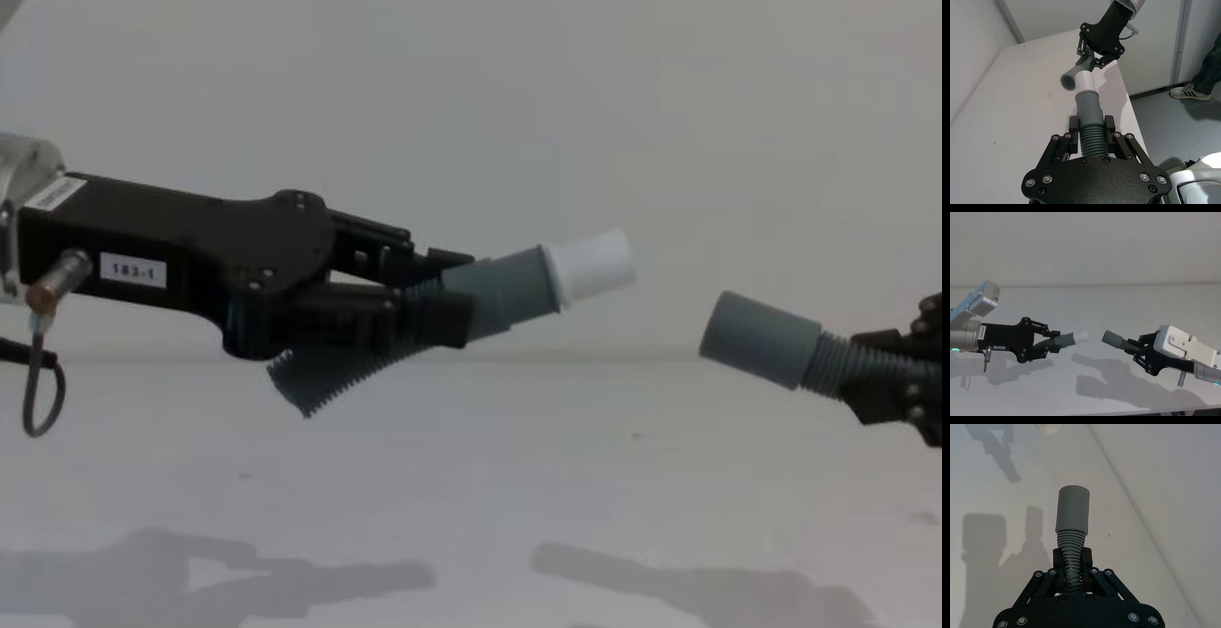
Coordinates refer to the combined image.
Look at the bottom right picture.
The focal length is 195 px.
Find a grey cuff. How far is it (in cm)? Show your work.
Location: (1073, 509)
Endpoints: (1071, 530), (1075, 485)
Apparent size = √((1075 − 1071)² + (530 − 485)²) = 45 px
Actual size ≈ 4.0 cm
Distance from the camera = focal length × actual size ÷ apparent size = 195 × 4.0 ÷ 45 = 17.3 cm
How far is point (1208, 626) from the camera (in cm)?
44.7
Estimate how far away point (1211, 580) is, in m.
0.443
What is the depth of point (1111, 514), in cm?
45.7
